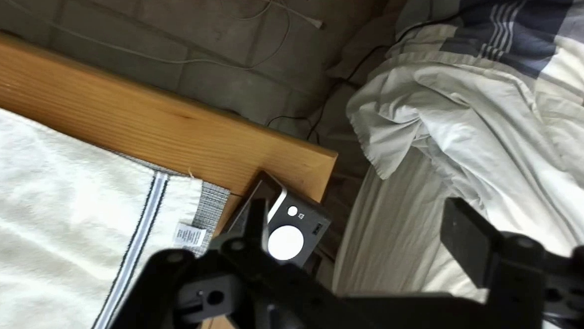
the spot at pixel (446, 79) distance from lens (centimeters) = 55.4
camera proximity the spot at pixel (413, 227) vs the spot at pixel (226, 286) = spot at pixel (226, 286)
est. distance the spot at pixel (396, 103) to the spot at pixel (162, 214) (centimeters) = 40.1
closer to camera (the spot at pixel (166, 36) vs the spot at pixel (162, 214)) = spot at pixel (162, 214)
